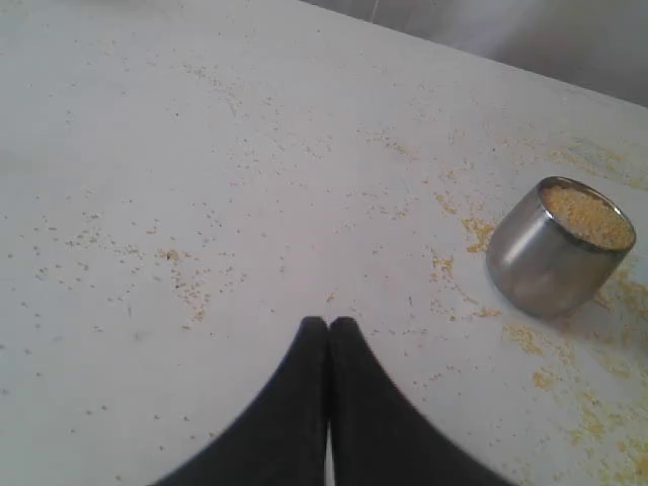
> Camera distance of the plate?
There isn't a plate in this view.
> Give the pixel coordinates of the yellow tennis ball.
I can't answer that: there isn't a yellow tennis ball in the photo.
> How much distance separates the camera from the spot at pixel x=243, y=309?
That's 28.3 cm.
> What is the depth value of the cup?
30.5 cm from the camera.
